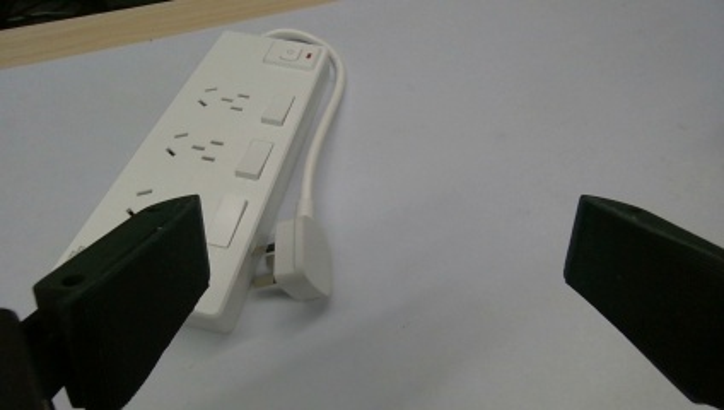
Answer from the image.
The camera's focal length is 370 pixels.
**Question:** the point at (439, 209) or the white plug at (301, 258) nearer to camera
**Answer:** The white plug at (301, 258) is the nearer one.

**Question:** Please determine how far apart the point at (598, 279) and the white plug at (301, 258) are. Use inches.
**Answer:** It comes to 4.7 inches.

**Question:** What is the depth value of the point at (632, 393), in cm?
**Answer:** Estimated at 17.9 centimeters.

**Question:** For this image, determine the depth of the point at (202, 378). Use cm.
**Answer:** Maybe 17.3 centimeters.

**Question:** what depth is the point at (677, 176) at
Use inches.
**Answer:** Roughly 10.3 inches.

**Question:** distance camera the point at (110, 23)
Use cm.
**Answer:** About 33.7 centimeters from the camera.

